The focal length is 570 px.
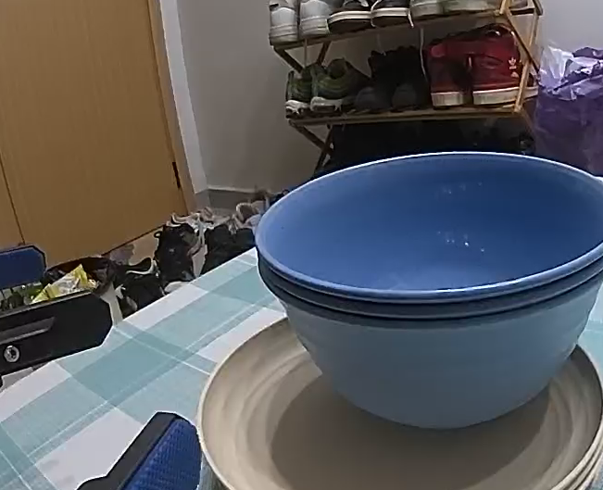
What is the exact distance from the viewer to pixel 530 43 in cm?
121.0

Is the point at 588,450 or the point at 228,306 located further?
the point at 228,306

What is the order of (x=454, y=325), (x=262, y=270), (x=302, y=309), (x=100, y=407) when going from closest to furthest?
(x=454, y=325)
(x=302, y=309)
(x=262, y=270)
(x=100, y=407)

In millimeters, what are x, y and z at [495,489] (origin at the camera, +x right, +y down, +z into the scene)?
(78, 104, 214)

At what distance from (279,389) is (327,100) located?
1173mm

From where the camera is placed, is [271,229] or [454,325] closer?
[454,325]

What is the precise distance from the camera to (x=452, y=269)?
31.2cm

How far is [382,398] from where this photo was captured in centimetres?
22.5

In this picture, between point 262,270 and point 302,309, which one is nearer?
point 302,309

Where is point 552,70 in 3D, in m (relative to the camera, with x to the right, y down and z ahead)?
(0.470, -0.343, 0.981)

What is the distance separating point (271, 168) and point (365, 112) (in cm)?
77.2

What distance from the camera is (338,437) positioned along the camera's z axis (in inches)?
10.80

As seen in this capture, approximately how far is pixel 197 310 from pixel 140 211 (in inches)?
72.50

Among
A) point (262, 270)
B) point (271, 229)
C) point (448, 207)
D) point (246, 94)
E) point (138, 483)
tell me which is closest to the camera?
point (138, 483)

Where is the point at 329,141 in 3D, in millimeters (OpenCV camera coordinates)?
(78, -307, 1671)

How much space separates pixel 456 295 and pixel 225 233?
1556 millimetres

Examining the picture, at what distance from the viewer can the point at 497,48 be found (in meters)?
1.09

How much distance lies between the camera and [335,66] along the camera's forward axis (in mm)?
1455

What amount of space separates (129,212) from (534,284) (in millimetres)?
2148

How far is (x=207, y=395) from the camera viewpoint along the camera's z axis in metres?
0.28

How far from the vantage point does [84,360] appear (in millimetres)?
425

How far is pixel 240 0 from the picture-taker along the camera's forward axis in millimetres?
1908

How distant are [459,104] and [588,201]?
1.01m
